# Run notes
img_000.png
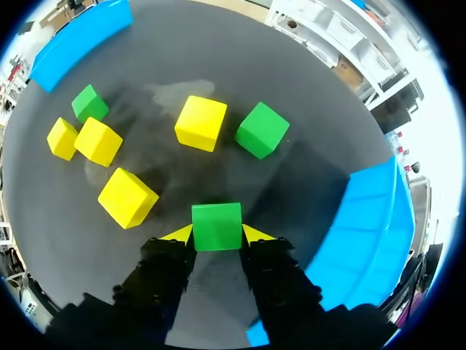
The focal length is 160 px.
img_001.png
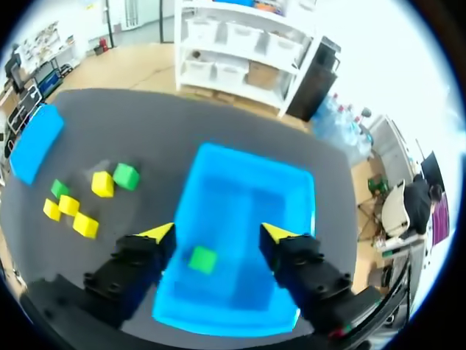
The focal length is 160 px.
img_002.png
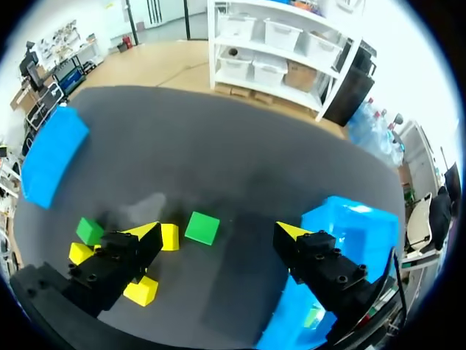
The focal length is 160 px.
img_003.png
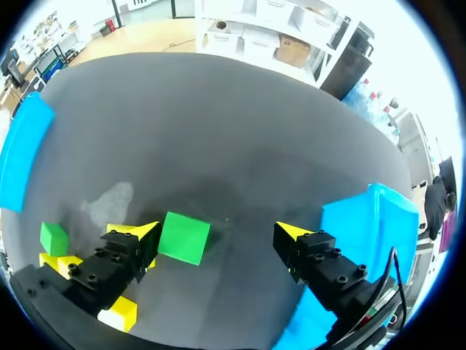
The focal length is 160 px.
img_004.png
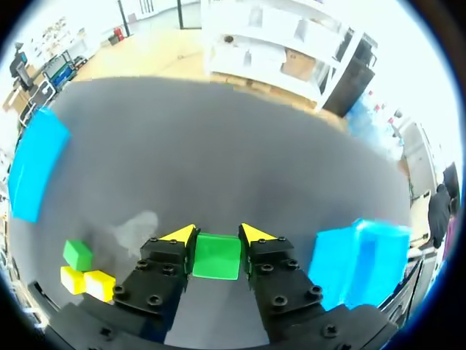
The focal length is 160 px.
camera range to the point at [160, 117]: 20 centimeters
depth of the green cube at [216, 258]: 10 centimeters
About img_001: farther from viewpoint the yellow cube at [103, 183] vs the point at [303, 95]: The point at [303, 95]
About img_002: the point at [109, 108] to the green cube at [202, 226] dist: 36 centimeters
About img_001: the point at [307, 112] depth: 142 centimeters
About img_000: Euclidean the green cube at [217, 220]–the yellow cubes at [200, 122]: 6 centimeters
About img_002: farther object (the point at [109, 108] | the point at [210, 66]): The point at [210, 66]
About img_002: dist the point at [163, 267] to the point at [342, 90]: 161 centimeters
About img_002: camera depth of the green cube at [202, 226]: 15 centimeters
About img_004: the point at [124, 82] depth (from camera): 23 centimeters
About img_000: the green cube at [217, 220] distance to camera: 9 centimeters
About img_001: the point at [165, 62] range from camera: 162 centimeters
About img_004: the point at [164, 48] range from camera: 149 centimeters
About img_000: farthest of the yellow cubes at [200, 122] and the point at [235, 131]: The point at [235, 131]
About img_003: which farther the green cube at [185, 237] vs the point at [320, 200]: The point at [320, 200]
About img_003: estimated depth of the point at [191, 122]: 14 centimeters
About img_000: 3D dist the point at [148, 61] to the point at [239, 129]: 15 centimeters
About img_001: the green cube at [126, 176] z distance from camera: 20 centimeters
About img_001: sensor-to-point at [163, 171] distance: 25 centimeters
